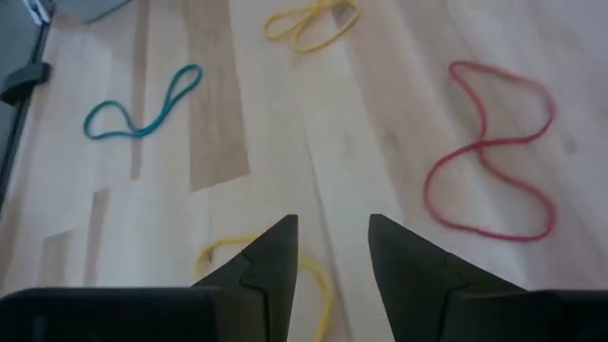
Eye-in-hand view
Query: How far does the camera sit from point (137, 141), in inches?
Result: ~10.0in
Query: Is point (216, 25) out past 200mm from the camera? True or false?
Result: true
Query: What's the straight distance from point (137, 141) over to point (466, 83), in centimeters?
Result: ~25.0cm
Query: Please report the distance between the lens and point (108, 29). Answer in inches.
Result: ~13.1in
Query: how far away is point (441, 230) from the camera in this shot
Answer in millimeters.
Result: ~164mm
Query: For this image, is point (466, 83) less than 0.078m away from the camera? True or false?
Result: false
